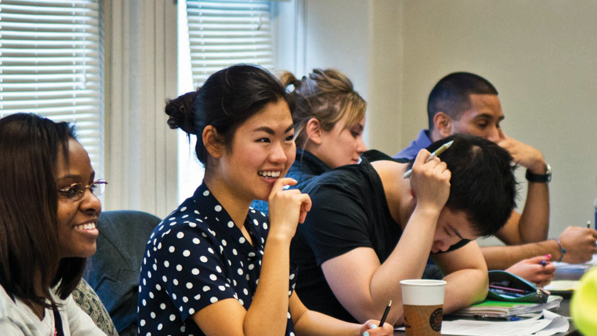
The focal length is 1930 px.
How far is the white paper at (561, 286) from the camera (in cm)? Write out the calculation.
Opposite edges: (544, 286), (577, 285)
Actual span: about 7.1 cm
Span in the image = sqrt((577 - 544)^2 + (286 - 285)^2) = 33 px
Depth = focal length * actual span / span in the image = 1930 * 7.1 / 33 = 415.2 cm
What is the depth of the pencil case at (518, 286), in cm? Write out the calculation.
Opposite edges: (488, 291), (549, 295)
Actual span: about 12.5 cm
Span in the image = sqrt((549 - 488)^2 + (295 - 291)^2) = 61 px
Depth = focal length * actual span / span in the image = 1930 * 12.5 / 61 = 395.5 cm
